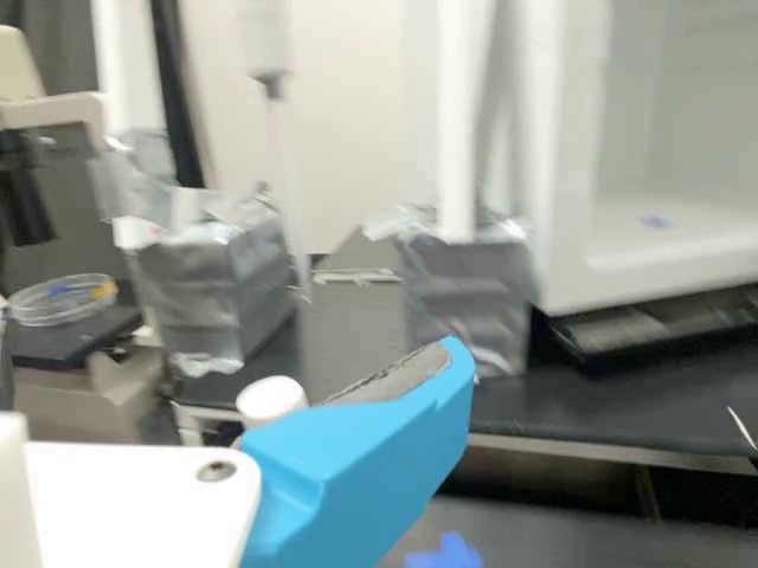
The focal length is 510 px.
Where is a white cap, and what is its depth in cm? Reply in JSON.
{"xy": [270, 400], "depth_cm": 32.4}
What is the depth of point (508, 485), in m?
0.38
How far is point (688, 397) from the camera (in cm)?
35.3
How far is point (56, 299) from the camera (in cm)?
55.5
